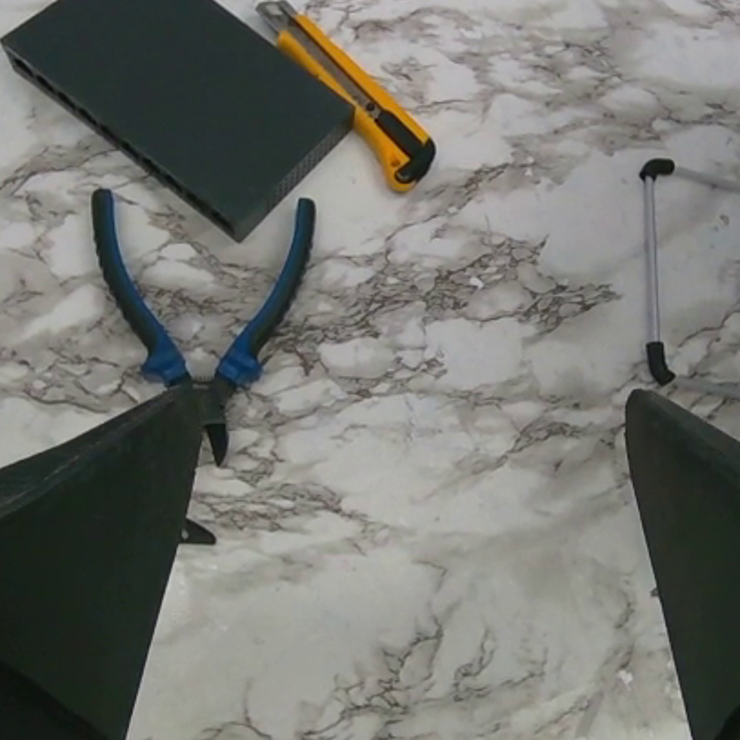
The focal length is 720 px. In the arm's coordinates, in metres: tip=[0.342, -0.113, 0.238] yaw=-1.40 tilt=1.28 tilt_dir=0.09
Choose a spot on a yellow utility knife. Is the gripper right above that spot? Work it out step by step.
Yellow utility knife: at (404, 148)
Where the gripper would land: (317, 524)
Offset right in the image ~ 0.033 m
Offset up in the image ~ 0.207 m
Image right, in the arm's axes = (cos(yaw), sin(yaw)) = (cos(-1.40), sin(-1.40)) = (0.170, -0.985)
Image up, in the arm's axes = (-sin(yaw), cos(yaw)) = (0.985, 0.170)
Move = offset right * image right + offset up * image up = 0.033 * (0.170, -0.985) + 0.207 * (0.985, 0.170) = (0.210, 0.003) m
New position = tip + move = (0.342, -0.113) + (0.210, 0.003) = (0.552, -0.110) m
Length of the move = sqrt(0.210**2 + 0.003**2) = 0.210 m
Lined up (within 0.02 m)? 0.210 >= 0.02, so no
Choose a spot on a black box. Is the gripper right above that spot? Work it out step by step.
Black box: at (137, 51)
Where the gripper would land: (317, 524)
Offset right in the image ~ -0.117 m
Offset up in the image ~ 0.240 m
Image right, in the arm's axes = (cos(yaw), sin(yaw)) = (cos(-1.40), sin(-1.40)) = (0.170, -0.985)
Image up, in the arm's axes = (-sin(yaw), cos(yaw)) = (0.985, 0.170)
Move = offset right * image right + offset up * image up = -0.117 * (0.170, -0.985) + 0.240 * (0.985, 0.170) = (0.217, 0.156) m
New position = tip + move = (0.342, -0.113) + (0.217, 0.156) = (0.559, 0.043) m
Length of the move = sqrt(0.217**2 + 0.156**2) = 0.267 m
Lined up (within 0.02 m)? 0.267 >= 0.02, so no
